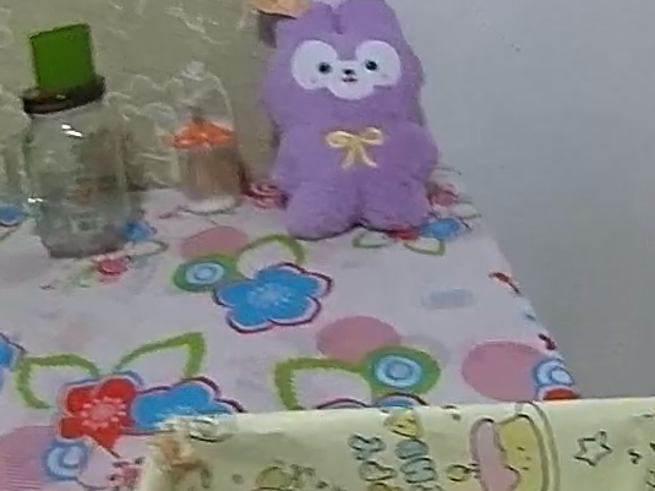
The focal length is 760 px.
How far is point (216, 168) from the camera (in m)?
0.630
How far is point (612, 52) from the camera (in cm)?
72.3
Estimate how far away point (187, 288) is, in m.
0.535
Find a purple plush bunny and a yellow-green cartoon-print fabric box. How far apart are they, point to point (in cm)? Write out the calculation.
Purple plush bunny: pixel (343, 72), depth ≈ 59.3 cm
Yellow-green cartoon-print fabric box: pixel (607, 487), depth ≈ 28.8 cm
Offset in the image plane ≈ 30.5 cm
Depth offset = 59.3 - 28.8 = 30.5 cm
Total distance = √(offset in the image plane² + depth offset²) = √(30.5² + 30.5²) = 43.1 cm
